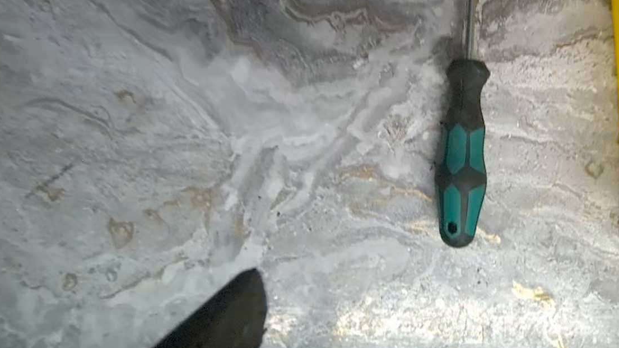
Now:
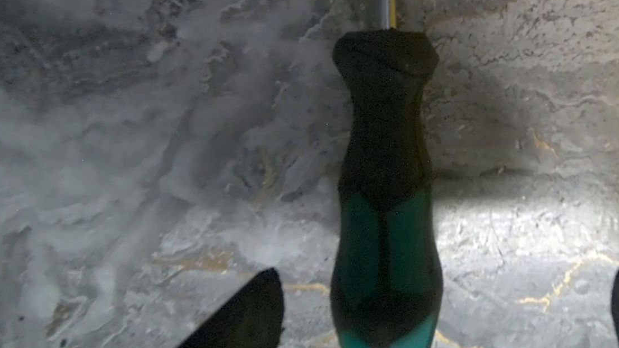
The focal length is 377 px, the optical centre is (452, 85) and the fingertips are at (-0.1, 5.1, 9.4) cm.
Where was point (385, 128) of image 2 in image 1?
[472, 96]
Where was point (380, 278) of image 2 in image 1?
[465, 161]
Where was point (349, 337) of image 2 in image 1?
[450, 188]
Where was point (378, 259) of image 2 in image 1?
[465, 153]
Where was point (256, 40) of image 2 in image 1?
[403, 63]
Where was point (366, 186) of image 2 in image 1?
[461, 122]
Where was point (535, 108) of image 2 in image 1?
[526, 107]
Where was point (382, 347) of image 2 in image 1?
[465, 192]
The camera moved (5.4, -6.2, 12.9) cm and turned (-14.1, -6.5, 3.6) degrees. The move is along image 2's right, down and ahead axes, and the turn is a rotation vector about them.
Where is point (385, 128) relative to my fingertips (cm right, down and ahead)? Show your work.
Match in image 1: (472, 96)
Lens distortion: small
With the camera's turn undone = (472, 96) rotated by (14.1, 6.5, -3.6) degrees = (514, -1)
Parallax in x = 514 - 385 = 129 px
Pixels from centre = 514 - 452 = 62 px
Depth = (focal length × move right - pixels from centre × move ahead) / parallax = (377 × 5.4 - 62 × 12.9) / 129 = (2035.8 - 799.8) / 129 = 1236 / 129 = 9.6 cm
Right of the camera = (x - centre x) × depth / focal length = (385 - 452) × 9.6 / 377 = -1.7 cm
Down from the camera = (y - centre y) × depth / focal length = (128 - 85) × 9.6 / 377 = 1.1 cm
From the fingertips = (right, down, depth) - fingertips = (-1.7, 1.1, 9.6) - (-0.1, 5.1, 9.4) = (-1.6, -4.0, 0.2) cm
Would the fingertips close on that exact spot? no
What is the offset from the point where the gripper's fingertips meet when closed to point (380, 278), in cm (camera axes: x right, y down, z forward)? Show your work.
Match in image 1: (465, 161)
Lens distortion: small
With the camera's turn undone = (465, 161) rotated by (14.1, 6.5, -3.6) degrees = (510, 65)
Parallax in y = 65 - 278 = -213 px
Pixels from centre = 65 - 85 = -20 px
Depth = (focal length × move down - pixels from centre × move ahead) / parallax = (377 × (-6.2) - (-20) × 12.9) / (-213) = (-2337.4 - (-258)) / (-213) = -2079.4 / (-213) = 9.8 cm
Right of the camera ≈ -1.9 cm
Down from the camera ≈ 4.7 cm
From the fingertips = (right, down, depth) - fingertips = (-1.9, 4.7, 9.8) - (-0.1, 5.1, 9.4) = (-1.8, -0.4, 0.4) cm
Would the fingertips close on that exact spot? maybe
